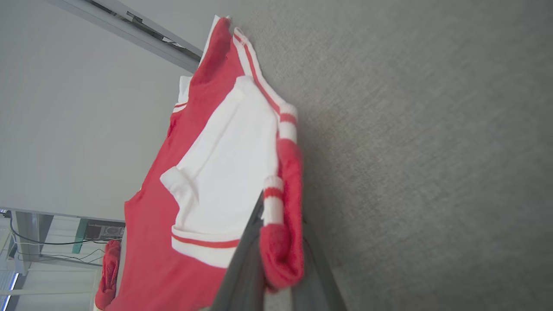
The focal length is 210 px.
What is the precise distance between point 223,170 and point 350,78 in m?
0.10

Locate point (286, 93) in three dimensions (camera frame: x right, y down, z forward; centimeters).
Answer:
(0.6, -4.8, 13.0)

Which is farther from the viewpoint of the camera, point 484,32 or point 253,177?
point 253,177

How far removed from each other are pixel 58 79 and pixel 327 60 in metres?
0.79

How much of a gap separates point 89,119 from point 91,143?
0.346ft

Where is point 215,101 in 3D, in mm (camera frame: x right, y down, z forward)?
(-55, -64, 191)

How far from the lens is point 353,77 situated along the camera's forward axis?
0.10 meters

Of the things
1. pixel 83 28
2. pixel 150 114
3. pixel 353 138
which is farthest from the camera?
pixel 150 114

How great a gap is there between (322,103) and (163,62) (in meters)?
0.66

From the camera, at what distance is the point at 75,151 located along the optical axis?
731 millimetres

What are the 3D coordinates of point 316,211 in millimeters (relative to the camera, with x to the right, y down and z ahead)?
(18, 17, 94)

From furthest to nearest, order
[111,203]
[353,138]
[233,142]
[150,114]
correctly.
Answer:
[111,203]
[150,114]
[233,142]
[353,138]

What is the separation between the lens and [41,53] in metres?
0.50

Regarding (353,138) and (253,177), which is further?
(253,177)

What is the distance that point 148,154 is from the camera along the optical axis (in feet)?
2.70

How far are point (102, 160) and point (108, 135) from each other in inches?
5.15

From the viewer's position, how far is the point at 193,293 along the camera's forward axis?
144 millimetres

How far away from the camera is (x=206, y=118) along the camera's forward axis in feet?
0.65

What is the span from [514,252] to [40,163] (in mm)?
1134

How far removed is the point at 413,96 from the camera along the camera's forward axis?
0.245 ft

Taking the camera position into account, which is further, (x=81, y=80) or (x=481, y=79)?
(x=81, y=80)

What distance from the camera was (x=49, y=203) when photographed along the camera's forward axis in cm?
87.5

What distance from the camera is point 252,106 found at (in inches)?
5.63
